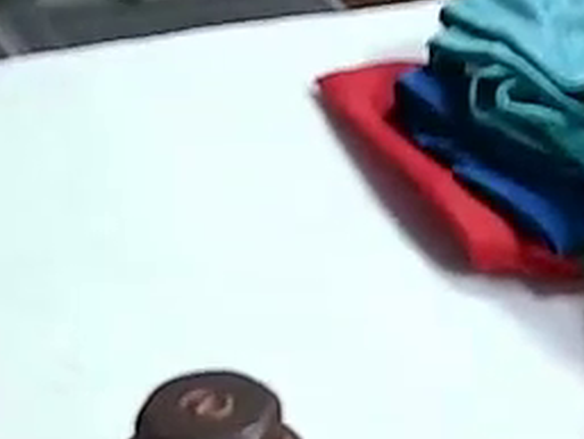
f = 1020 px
**Who's closer to the camera, pixel x=28, y=394 or pixel x=435, y=230?**
Pixel x=28, y=394.

**How far into the scene is pixel x=528, y=412, counting from the camera? No need to be exact.**
40 cm.

**Is pixel x=69, y=326 less than 24 cm from the camera? Return a boolean.**
False

**From the camera's viewpoint, is pixel x=276, y=242 closer in than pixel x=17, y=412? Return a boolean.**
False

**Estimate depth: pixel x=491, y=212. No need to be exact.**
45 cm.

**Find the real distance, not the image one, between pixel x=17, y=412 and pixel x=69, y=326. No need to be exact.**
4 cm.

